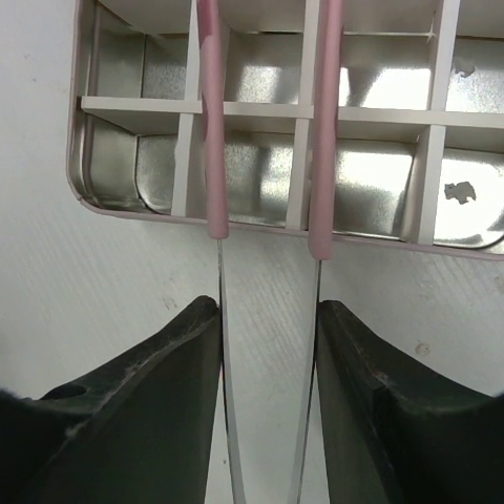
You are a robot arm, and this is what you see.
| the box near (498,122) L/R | right |
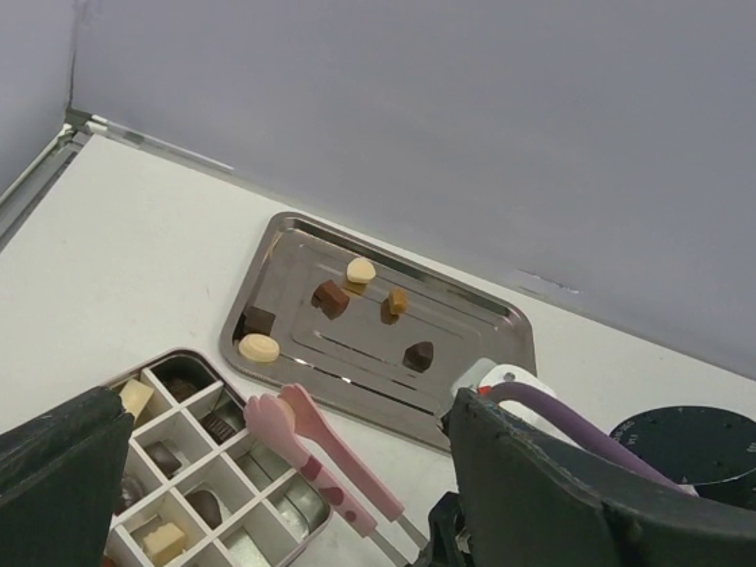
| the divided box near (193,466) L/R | left |
